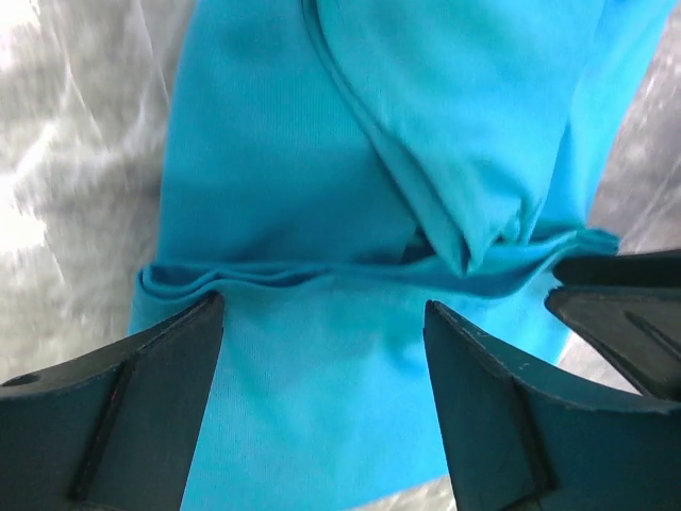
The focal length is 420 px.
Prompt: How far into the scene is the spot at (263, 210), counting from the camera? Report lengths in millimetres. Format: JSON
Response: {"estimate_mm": 152}

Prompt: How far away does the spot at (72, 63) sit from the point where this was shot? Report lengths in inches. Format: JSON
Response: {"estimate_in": 4.6}

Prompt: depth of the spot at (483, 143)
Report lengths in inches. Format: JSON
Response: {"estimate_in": 6.5}

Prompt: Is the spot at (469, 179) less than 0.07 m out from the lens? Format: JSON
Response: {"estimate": false}

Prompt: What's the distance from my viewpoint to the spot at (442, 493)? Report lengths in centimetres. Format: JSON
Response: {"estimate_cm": 33.4}

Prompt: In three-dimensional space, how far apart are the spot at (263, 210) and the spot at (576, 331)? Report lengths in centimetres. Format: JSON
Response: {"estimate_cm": 16.4}

